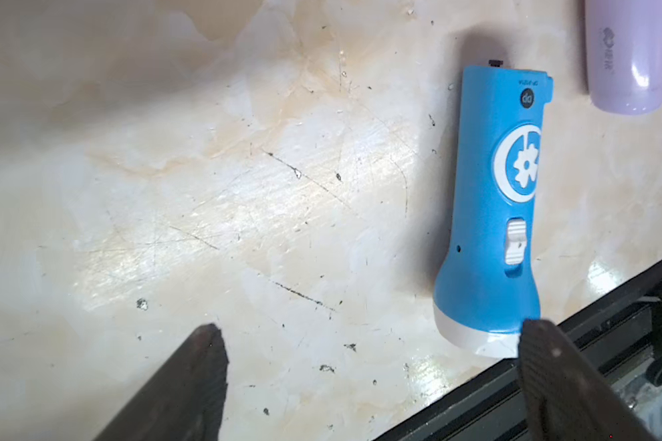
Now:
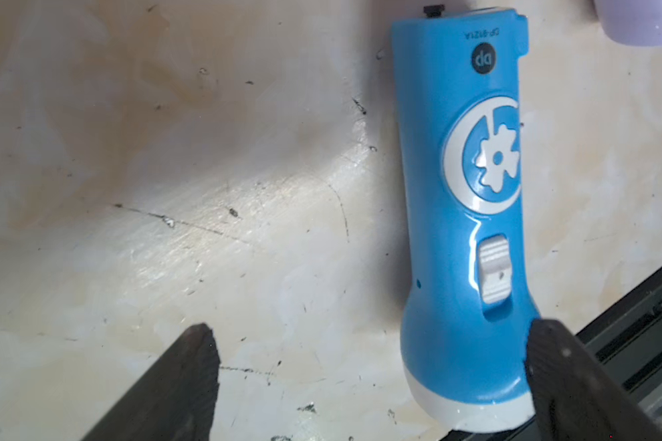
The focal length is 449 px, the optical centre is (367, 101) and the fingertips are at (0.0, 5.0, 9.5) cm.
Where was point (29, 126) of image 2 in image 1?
[234, 86]
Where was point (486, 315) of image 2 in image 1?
[506, 273]
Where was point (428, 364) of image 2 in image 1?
[459, 304]
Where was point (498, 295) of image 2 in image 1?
[515, 260]
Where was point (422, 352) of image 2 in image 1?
[455, 296]
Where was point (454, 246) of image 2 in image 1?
[491, 219]
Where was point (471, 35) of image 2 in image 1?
[522, 81]
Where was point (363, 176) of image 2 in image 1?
[424, 170]
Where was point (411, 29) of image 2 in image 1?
[482, 71]
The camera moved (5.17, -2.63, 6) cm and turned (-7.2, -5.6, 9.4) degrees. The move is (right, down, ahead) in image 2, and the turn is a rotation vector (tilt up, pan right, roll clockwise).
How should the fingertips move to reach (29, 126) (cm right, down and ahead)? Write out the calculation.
In image 1: (234, 86)
Lens distortion: small
With the camera's turn undone = (234, 86) rotated by (7.2, 5.6, -9.4) degrees = (274, 48)
Disparity in x = 274 - 29 = 245 px
Pixels from centre = 274 - 367 = -93 px
Depth = (focal length × move right - pixels from centre × move ahead) / disparity = (449 × 5.17 - (-93) × 6) / 245 = (2321.33 - (-558)) / 245 = 2879.33 / 245 = 11.8 cm
Right of the camera = (x - centre x) × depth / focal length = (29 - 367) × 11.8 / 449 = -8.9 cm
Down from the camera = (y - centre y) × depth / focal length = (126 - 101) × 11.8 / 449 = 0.7 cm
Offset = (right, down, depth) - fingertips = (-8.9, 0.7, 11.8) - (0.0, 5.0, 9.5) = (-8.9, -4.3, 2.3) cm
If I closed now, would that point be between the fingertips? no
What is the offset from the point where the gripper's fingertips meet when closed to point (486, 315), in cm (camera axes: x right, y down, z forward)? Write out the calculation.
In image 1: (506, 273)
Lens distortion: small
With the camera's turn undone = (506, 273) rotated by (7.2, 5.6, -9.4) degrees = (572, 188)
Disparity in y = 188 - 315 = -127 px
Pixels from centre = 188 - 101 = 87 px
Depth = (focal length × move down - pixels from centre × move ahead) / disparity = (449 × (-2.63) - 87 × 6) / (-127) = (-1180.87 - 522) / (-127) = -1702.87 / (-127) = 13.4 cm
Right of the camera ≈ 3.5 cm
Down from the camera ≈ 6.0 cm
Offset = (right, down, depth) - fingertips = (3.5, 6.0, 13.4) - (0.0, 5.0, 9.5) = (3.5, 1.0, 3.9) cm
If I closed now, would that point be between the fingertips? no
